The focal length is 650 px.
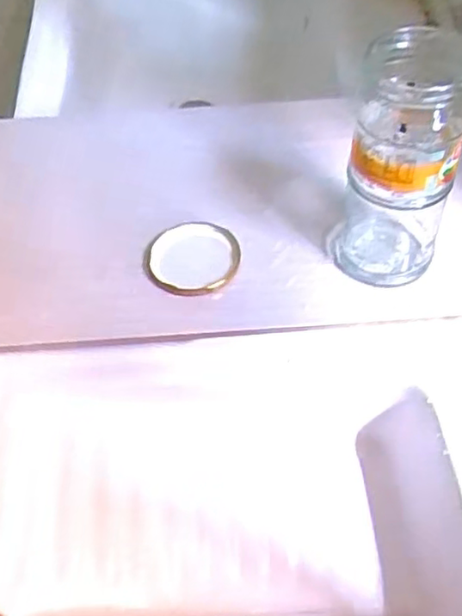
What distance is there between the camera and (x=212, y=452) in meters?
0.529

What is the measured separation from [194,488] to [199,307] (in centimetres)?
14.6

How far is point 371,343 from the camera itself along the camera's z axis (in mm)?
541

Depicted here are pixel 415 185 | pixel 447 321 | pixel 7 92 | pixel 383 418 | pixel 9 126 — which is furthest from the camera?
pixel 7 92

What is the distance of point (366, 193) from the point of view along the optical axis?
47.1 cm

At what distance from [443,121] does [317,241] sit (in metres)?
0.186

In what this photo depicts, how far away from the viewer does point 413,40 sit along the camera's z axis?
0.447 meters

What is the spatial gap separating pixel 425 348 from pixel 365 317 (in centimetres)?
6.4

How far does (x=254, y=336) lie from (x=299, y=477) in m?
0.128

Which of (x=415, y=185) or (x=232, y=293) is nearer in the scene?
(x=415, y=185)

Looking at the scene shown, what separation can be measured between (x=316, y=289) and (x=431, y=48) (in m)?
0.196

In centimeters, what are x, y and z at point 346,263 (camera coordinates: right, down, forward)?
(9.8, -3.7, 55.3)

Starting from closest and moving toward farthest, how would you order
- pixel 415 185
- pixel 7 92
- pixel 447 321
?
pixel 415 185, pixel 447 321, pixel 7 92

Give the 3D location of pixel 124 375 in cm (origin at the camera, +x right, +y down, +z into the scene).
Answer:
(-8.8, 5.6, 53.8)

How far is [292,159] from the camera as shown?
2.150ft

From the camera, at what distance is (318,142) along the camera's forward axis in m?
0.657

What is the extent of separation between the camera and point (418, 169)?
44.4cm

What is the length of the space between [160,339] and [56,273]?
4.66 inches

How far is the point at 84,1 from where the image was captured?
1.113 meters

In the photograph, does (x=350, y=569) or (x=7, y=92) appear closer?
(x=350, y=569)

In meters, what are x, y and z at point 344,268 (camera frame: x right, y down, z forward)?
(0.096, -0.033, 0.552)

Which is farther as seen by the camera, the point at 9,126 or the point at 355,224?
the point at 9,126

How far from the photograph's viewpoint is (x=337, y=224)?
0.584 metres
